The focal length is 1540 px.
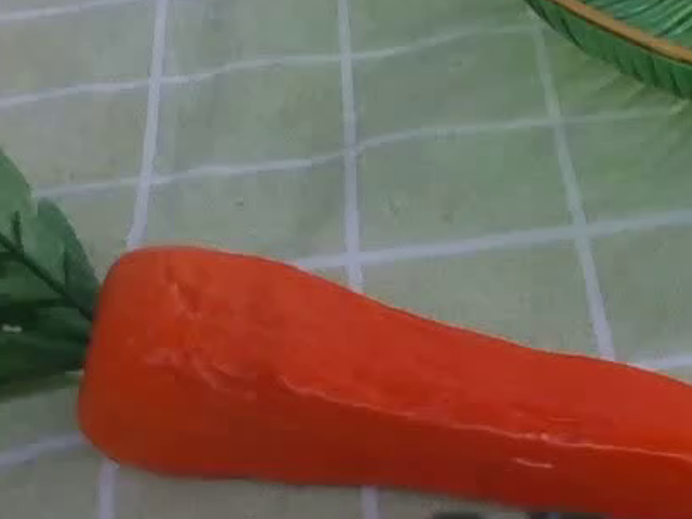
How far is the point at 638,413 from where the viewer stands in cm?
25.6

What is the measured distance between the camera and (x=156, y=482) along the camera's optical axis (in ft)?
0.95

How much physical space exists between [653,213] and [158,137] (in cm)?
12.0

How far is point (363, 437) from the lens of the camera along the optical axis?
263 millimetres

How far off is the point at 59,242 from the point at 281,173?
0.219 ft

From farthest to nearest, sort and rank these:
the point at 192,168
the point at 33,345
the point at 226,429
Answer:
the point at 192,168
the point at 33,345
the point at 226,429

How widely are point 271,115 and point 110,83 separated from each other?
47mm

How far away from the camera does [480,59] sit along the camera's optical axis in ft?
1.22

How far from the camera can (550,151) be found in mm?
341

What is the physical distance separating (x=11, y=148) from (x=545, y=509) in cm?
17.3

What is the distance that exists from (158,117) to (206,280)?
4.34 inches

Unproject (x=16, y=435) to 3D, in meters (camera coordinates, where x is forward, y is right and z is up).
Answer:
(0.303, -0.063, -0.034)

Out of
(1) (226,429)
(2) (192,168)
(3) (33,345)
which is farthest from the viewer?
(2) (192,168)

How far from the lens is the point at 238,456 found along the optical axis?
272 mm

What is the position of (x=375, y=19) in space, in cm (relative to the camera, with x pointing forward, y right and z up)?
(39.2, 0.8, 6.1)

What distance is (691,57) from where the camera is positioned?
302 millimetres

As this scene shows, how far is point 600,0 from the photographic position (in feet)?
1.23

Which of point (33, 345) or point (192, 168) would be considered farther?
point (192, 168)

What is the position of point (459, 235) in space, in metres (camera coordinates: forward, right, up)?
(0.326, 0.024, 0.005)

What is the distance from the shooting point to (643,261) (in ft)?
1.02

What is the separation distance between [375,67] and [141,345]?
133 millimetres
